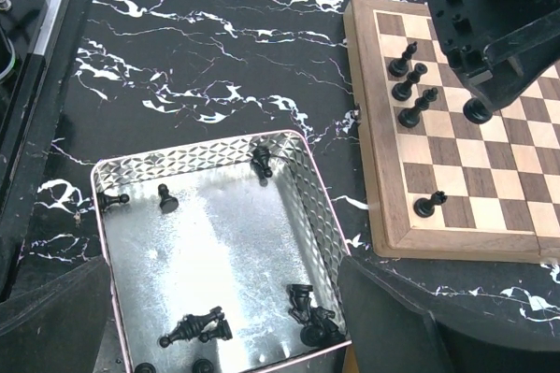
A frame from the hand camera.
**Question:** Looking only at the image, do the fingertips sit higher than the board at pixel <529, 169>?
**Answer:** no

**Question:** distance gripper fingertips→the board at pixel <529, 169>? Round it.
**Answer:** 38 cm

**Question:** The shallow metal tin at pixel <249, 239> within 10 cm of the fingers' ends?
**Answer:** no

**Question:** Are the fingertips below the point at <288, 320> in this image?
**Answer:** no

